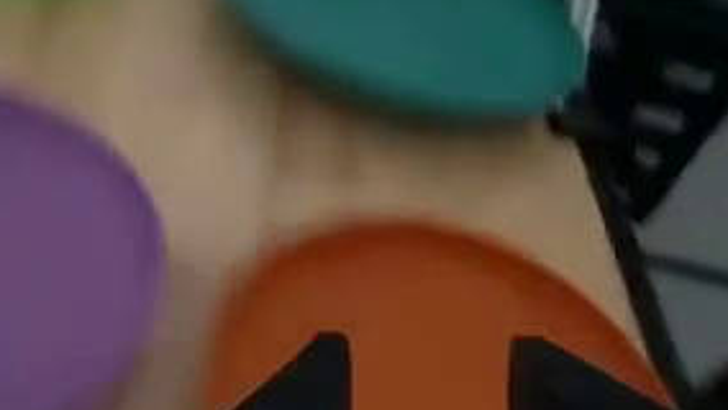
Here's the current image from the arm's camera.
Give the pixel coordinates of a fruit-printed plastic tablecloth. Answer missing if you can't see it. missing
Estimate how far from the lens the surface at (444, 42) is. Don't use digits. Fifty-seven centimetres.
From this vantage point, how far off is the surface at (365, 155)? Don't use digits. Forty-seven centimetres.
Point to an orange-red plate. Answer missing if you can't see it. (434, 383)
